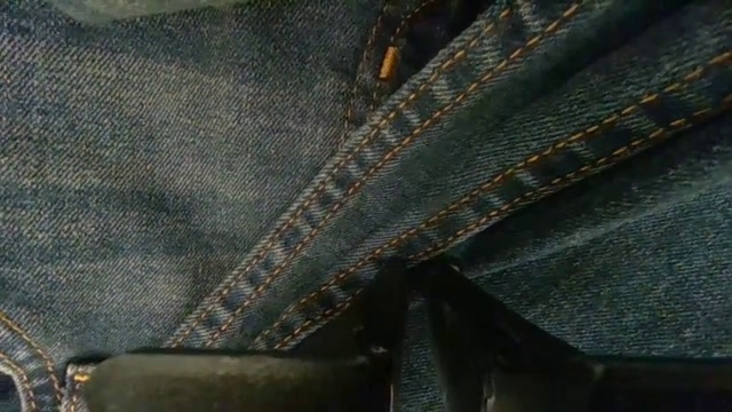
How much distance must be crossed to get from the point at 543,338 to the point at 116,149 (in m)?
0.10

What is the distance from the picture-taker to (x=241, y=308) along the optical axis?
3.96 inches

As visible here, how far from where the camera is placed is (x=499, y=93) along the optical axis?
0.09 metres

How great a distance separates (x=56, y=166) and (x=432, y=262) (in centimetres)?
9.6

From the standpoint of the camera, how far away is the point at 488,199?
0.297 feet

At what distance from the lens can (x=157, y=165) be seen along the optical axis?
0.09m

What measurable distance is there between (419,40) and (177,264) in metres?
0.09

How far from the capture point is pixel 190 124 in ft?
0.30

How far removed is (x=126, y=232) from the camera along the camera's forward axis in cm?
9.5

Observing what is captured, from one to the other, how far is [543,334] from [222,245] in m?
0.08

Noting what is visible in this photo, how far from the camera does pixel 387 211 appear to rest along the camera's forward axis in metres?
0.10

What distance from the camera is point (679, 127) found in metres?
0.08

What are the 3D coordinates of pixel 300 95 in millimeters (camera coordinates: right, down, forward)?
(-17, -28, 92)

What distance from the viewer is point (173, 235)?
9.8 centimetres

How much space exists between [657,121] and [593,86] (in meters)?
0.02

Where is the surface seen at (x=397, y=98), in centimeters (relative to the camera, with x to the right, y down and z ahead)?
(0.7, -2.6, 8.7)

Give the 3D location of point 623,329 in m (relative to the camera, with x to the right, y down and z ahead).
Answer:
(0.073, 0.034, 0.105)

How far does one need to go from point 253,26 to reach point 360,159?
39 mm
